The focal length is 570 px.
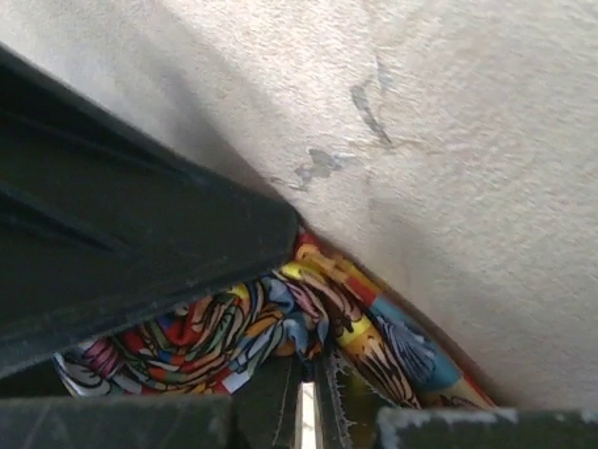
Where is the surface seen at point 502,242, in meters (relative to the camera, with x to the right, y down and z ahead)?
(0.032, 0.003, 0.090)

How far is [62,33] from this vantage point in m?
0.16

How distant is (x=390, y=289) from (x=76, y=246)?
6.3cm

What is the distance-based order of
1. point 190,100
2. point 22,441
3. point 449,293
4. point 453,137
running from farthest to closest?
1. point 190,100
2. point 449,293
3. point 453,137
4. point 22,441

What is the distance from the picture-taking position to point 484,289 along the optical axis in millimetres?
100

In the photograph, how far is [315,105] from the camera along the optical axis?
0.10m

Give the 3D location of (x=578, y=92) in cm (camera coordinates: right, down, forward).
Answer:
(3.3, -1.6, 6.6)

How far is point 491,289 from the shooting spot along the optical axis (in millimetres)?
98

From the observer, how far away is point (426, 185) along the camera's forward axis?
3.69 inches

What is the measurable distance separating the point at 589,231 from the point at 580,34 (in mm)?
28

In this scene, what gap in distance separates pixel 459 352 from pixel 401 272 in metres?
0.02

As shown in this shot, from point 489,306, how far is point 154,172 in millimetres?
71

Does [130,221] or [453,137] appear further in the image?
[130,221]

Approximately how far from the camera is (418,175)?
0.307ft

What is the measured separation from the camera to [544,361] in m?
0.10

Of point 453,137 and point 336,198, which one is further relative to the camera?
point 336,198

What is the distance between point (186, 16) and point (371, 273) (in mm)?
65

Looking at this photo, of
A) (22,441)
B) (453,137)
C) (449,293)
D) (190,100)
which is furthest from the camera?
(190,100)

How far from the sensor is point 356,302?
0.12 metres

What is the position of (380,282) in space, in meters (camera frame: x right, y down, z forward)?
(0.018, 0.012, 0.122)

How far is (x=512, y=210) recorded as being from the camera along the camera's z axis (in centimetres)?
8.4

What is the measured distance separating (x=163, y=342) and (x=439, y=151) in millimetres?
91

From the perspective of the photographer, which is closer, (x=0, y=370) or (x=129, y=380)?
(x=0, y=370)
